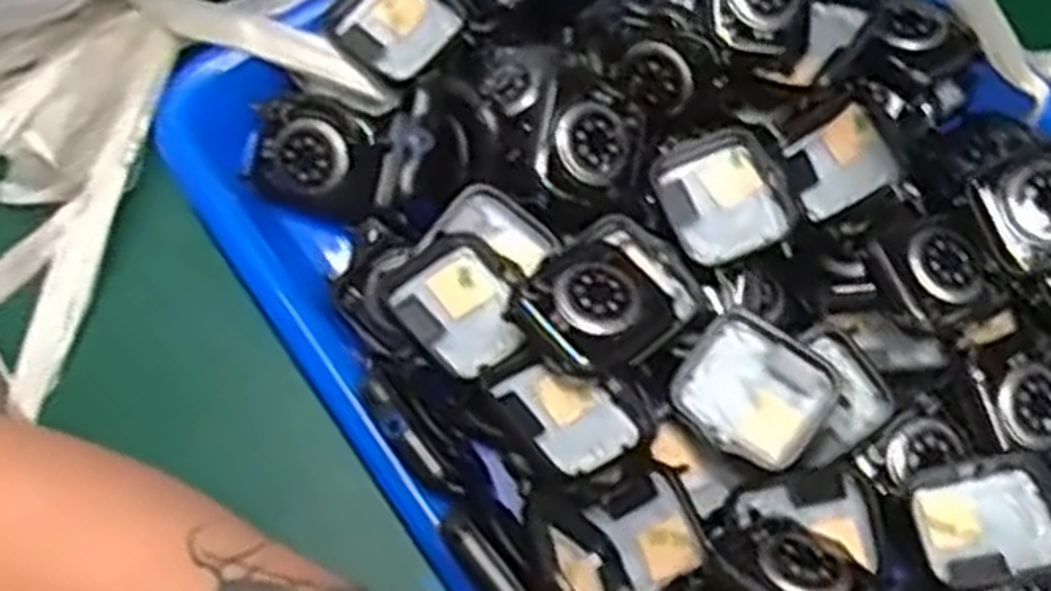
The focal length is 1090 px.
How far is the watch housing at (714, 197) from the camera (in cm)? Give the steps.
Endpoints: (698, 138), (750, 255)
Actual size: about 4.0 cm
Size in pixels = sqrt((750 - 698)^2 + (255 - 138)^2) = 128 px
Depth = focal length * actual size / size in pixels = 1090 * 4.0 / 128 = 34.1 cm
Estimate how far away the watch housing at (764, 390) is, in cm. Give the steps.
Endpoints: (688, 351), (818, 434)
Actual size: about 4.5 cm
Size in pixels = sqrt((818 - 688)^2 + (434 - 351)^2) = 154 px
Depth = focal length * actual size / size in pixels = 1090 * 4.5 / 154 = 31.9 cm
